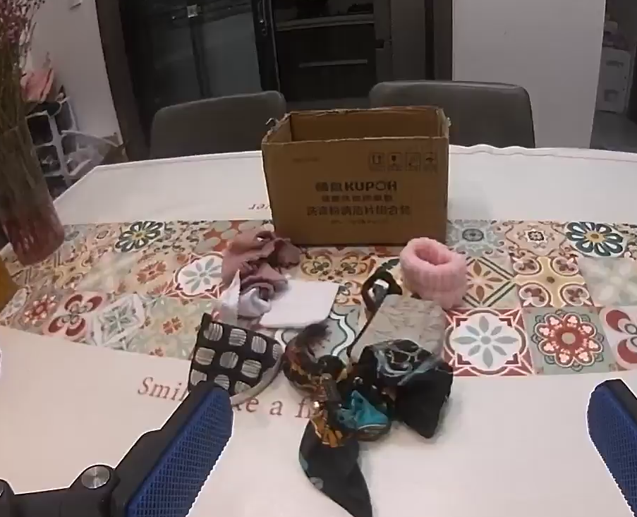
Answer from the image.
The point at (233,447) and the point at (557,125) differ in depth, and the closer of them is the point at (233,447).
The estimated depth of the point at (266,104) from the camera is 959 mm.
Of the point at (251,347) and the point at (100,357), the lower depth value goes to the point at (251,347).
